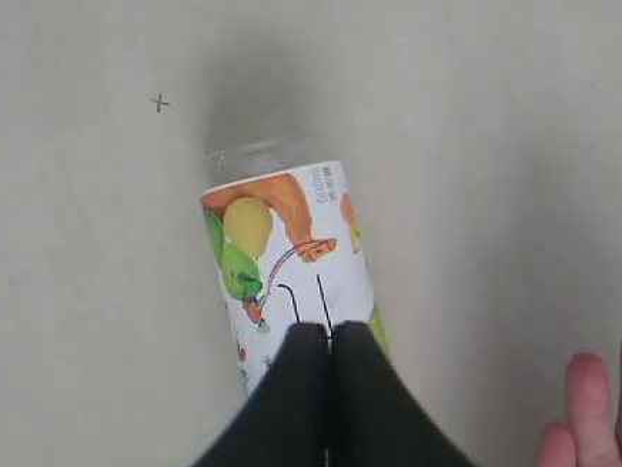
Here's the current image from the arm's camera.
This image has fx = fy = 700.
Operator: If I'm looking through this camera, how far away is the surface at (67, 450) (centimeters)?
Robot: That's 32.3 centimeters.
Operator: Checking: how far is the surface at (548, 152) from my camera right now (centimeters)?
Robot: Somewhere near 35.7 centimeters.
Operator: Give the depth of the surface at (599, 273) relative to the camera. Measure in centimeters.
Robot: Around 35.6 centimeters.
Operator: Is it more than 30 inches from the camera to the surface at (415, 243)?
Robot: nope
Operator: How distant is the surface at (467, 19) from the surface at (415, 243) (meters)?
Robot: Just about 0.119 meters.
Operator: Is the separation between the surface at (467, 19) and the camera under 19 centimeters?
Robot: nope
